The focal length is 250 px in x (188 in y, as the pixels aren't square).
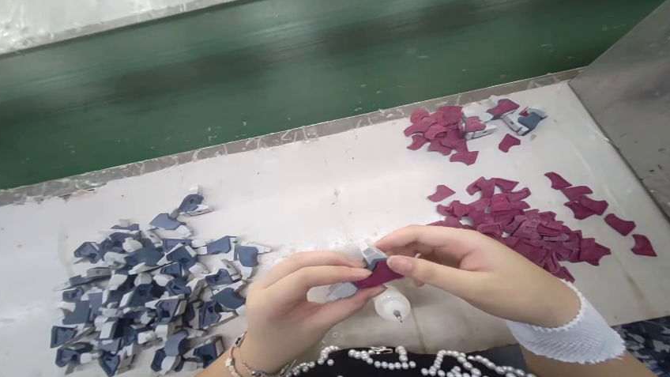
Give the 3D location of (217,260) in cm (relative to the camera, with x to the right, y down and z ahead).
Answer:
(-15.7, 12.8, 31.9)

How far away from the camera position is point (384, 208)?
0.331 metres

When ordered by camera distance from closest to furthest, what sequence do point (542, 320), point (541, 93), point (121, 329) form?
point (542, 320), point (121, 329), point (541, 93)

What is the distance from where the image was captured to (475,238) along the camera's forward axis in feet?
0.541

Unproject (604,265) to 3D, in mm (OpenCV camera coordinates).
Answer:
(325, 122, 276)

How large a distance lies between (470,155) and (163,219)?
0.439m

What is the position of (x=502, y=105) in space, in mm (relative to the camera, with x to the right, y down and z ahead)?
(230, -149, 358)

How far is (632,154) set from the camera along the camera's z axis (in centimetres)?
31.7

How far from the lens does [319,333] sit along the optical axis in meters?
0.164

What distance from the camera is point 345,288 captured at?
6.60 inches

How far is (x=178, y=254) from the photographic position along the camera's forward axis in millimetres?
311

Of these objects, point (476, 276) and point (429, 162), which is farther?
point (429, 162)

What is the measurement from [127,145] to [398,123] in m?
0.439

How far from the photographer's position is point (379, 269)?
0.169 metres

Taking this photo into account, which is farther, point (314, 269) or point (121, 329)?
point (121, 329)

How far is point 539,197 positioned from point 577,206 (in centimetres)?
4.8

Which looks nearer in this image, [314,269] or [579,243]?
[314,269]

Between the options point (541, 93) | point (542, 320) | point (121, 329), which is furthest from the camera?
point (541, 93)

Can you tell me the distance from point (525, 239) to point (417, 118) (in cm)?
25.8

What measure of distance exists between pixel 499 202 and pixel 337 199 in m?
0.210

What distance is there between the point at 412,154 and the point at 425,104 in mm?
109

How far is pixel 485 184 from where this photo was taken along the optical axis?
0.324 m

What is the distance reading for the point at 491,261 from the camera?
15.3cm
